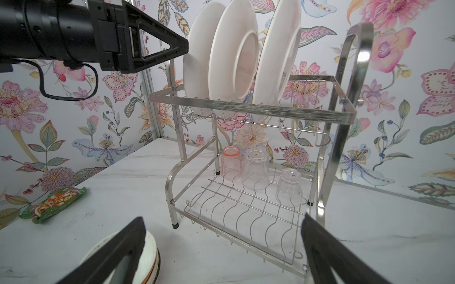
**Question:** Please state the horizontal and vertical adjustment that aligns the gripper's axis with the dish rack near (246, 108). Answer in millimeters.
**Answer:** It's 34 mm right and 23 mm up.

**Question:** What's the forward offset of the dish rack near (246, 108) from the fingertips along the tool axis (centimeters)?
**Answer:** Estimated 13.6 cm.

